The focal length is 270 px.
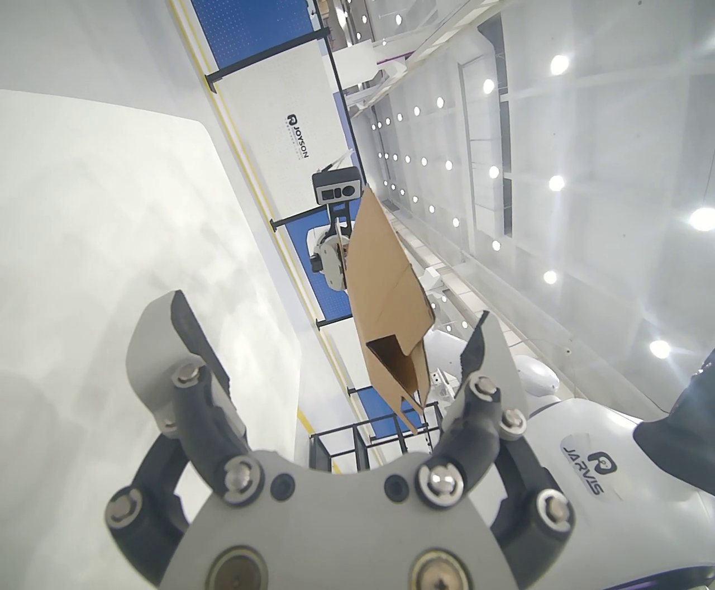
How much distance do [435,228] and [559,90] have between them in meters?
3.779

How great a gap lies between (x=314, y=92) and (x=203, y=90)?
0.969 meters

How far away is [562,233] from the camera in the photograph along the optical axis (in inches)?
149.49

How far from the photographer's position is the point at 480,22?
12.413 ft

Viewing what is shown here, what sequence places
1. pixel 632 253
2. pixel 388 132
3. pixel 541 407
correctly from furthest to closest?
pixel 388 132
pixel 632 253
pixel 541 407

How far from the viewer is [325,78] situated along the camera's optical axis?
2360 mm

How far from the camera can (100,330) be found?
0.202 m

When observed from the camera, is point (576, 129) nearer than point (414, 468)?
No

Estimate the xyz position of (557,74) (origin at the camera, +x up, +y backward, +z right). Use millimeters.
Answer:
(2890, -3112, 2763)

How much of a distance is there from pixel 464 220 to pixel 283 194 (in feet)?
14.904

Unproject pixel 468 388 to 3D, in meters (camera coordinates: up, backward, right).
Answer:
(-0.026, -0.079, 0.038)

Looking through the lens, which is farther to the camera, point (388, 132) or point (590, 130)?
point (388, 132)

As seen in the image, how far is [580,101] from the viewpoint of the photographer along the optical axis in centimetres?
297.3

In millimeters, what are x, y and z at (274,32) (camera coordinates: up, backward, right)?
(2319, -2175, -585)

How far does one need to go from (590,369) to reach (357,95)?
256.71 inches

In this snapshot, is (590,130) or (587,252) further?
(587,252)

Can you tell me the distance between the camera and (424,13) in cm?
428.1

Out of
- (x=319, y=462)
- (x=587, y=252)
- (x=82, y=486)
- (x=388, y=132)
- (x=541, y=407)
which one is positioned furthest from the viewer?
(x=388, y=132)

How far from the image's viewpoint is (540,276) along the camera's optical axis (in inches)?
173.61

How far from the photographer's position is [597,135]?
2926 millimetres

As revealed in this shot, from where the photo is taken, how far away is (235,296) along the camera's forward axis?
0.458 m

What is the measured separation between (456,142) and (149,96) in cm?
551.3

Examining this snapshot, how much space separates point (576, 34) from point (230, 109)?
4.032 m
